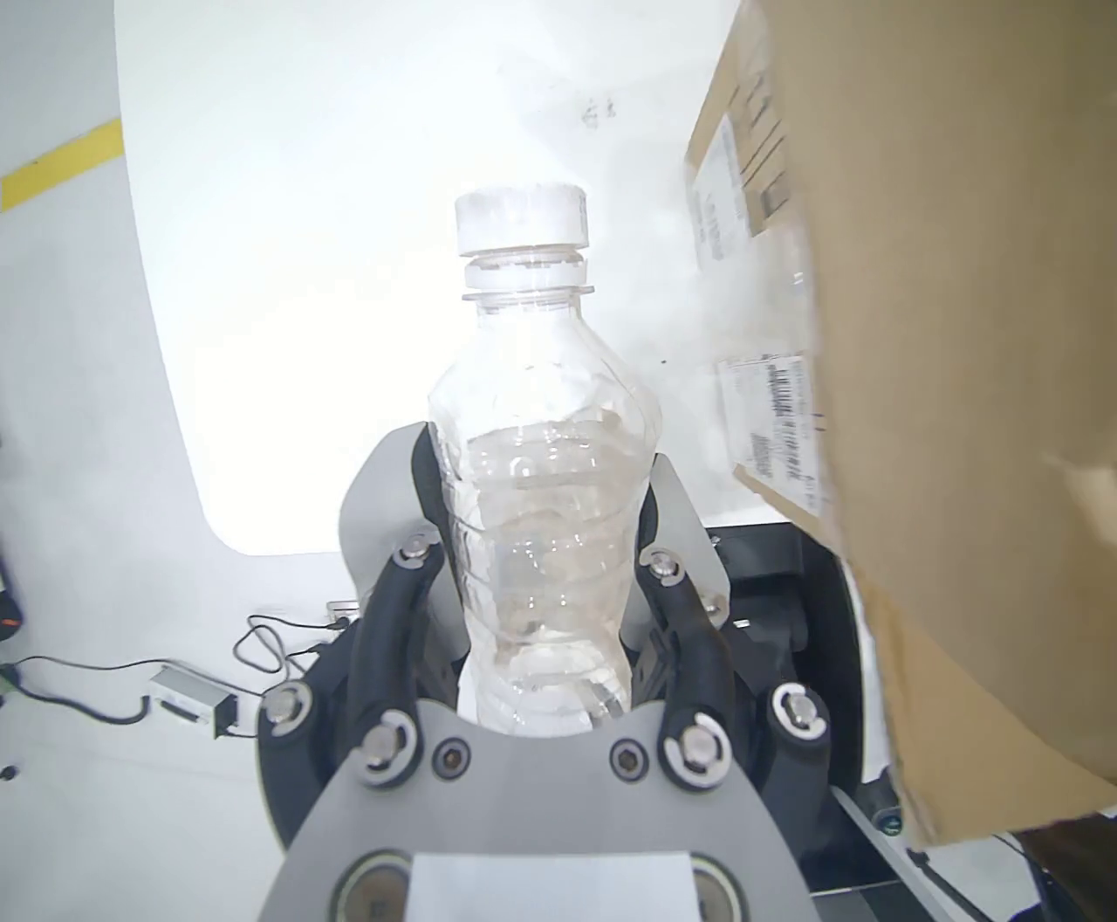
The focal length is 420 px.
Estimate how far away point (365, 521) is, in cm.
10.0
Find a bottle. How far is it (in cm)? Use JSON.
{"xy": [544, 427], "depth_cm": 9.2}
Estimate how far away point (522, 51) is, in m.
0.28
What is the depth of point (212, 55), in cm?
30.6
